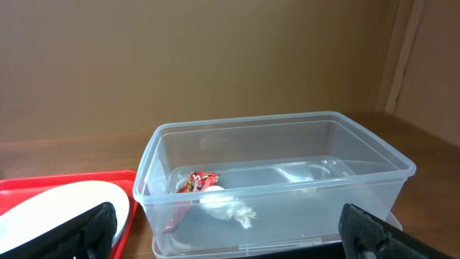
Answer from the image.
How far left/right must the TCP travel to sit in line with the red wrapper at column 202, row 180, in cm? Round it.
4 centimeters left
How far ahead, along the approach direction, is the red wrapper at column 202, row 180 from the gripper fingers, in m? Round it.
around 0.25 meters
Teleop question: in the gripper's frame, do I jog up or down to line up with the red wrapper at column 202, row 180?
down
